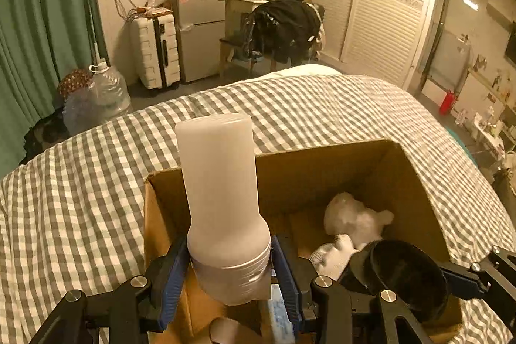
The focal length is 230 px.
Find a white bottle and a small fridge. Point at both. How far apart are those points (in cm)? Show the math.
White bottle: at (229, 234), depth ≈ 9.6 cm
Small fridge: at (198, 9), depth ≈ 126.0 cm
Offset in the image plane ≈ 124.0 cm
Depth offset = 126.0 - 9.6 = 116.4 cm
Total distance = √(offset in the image plane² + depth offset²) = √(124.0² + 116.4²) = 170.1 cm
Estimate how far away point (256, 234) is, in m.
0.101
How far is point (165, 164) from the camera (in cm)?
27.0
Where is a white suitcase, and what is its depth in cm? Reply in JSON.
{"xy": [153, 36], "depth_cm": 123.6}
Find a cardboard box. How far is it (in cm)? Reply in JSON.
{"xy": [297, 184], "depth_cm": 19.7}
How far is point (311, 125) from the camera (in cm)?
34.9
